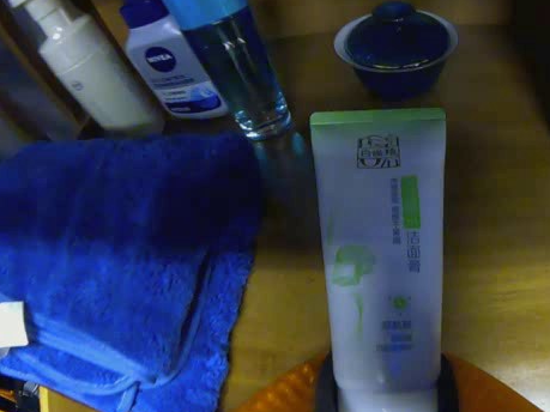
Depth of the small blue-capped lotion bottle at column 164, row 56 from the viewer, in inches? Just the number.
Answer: 9.4
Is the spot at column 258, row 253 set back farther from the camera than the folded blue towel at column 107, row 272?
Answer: Yes.
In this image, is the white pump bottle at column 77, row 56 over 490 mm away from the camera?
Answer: No.
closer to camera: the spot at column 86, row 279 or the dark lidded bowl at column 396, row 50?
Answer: spot at column 86, row 279
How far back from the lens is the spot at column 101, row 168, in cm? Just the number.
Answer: 20.2
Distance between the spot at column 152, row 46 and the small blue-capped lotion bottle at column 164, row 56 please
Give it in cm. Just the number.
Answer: 1.3
